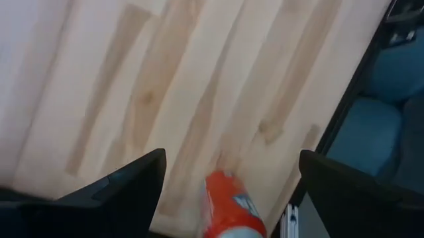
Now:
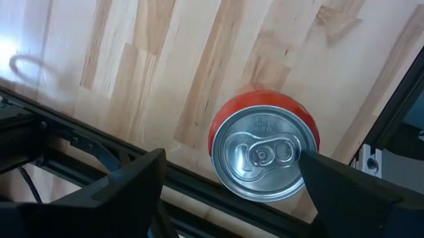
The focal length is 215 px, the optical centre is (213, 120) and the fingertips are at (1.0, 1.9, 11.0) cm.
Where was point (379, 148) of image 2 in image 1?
[297, 205]
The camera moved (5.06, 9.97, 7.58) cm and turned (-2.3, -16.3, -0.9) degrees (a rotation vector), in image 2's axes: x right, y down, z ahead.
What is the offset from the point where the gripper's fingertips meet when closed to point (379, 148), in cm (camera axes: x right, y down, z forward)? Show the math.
Same point in image 1: (297, 205)
Lens distortion: small
With the camera's turn undone = (297, 205) rotated by (2.3, 16.3, 0.9) degrees = (375, 211)
Disparity in y = 211 − 148 = 63 px
Pixels from centre = 211 − 120 = 91 px
Depth = (focal length × move down − pixels from centre × move ahead) / disparity = (215 × 9.97 − 91 × 7.58) / 63 = (2143.55 − 689.78) / 63 = 1453.77 / 63 = 23.1 cm
Right of the camera ≈ 18.1 cm
Down from the camera ≈ 3.0 cm
From the fingertips = (right, down, depth) − fingertips = (18.1, 3.0, 23.1) − (1.0, 1.9, 11.0) = (17.1, 1.1, 12.1) cm
Between the fingers? no
